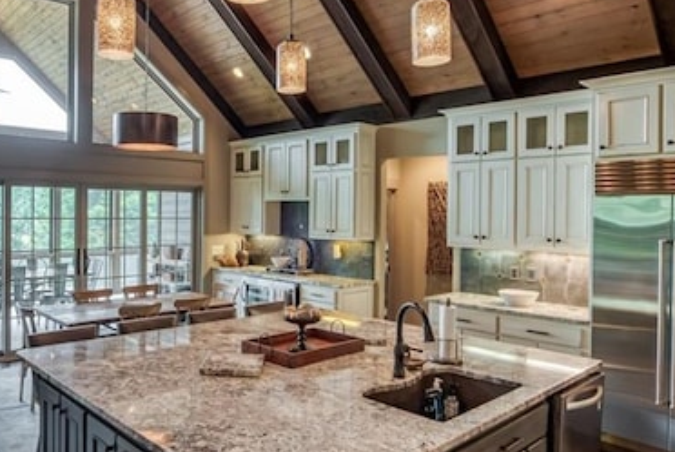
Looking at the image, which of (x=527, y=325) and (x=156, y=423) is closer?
(x=156, y=423)

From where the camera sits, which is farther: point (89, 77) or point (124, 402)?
point (89, 77)

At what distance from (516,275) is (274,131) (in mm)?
3770

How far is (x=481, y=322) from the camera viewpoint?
495 centimetres

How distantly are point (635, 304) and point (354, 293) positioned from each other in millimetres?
2760

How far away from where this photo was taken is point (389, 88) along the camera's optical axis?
19.7 ft

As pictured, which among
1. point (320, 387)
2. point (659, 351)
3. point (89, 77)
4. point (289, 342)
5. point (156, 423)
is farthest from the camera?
point (89, 77)

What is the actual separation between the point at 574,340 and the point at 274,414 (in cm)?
317

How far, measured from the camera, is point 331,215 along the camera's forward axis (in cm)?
658

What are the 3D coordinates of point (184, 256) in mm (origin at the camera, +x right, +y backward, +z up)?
(-2193, -7495, -435)

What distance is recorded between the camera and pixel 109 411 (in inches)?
77.9

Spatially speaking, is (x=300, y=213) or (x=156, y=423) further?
(x=300, y=213)

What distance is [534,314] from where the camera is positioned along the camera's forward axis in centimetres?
468

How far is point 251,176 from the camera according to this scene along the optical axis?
7.56 metres

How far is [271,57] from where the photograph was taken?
6356 millimetres

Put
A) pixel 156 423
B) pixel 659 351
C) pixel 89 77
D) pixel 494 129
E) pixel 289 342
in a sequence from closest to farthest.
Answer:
pixel 156 423 → pixel 289 342 → pixel 659 351 → pixel 494 129 → pixel 89 77

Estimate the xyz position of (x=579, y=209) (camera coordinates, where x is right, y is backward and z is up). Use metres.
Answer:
(1.91, -4.80, 0.14)

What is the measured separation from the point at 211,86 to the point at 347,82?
2.11 meters

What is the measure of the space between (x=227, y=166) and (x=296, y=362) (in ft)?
18.3

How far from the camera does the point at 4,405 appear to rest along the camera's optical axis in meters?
4.32

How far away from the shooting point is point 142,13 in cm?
659

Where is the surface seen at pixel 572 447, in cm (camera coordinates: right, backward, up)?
(111, -289, -107)

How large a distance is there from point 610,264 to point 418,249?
8.95ft
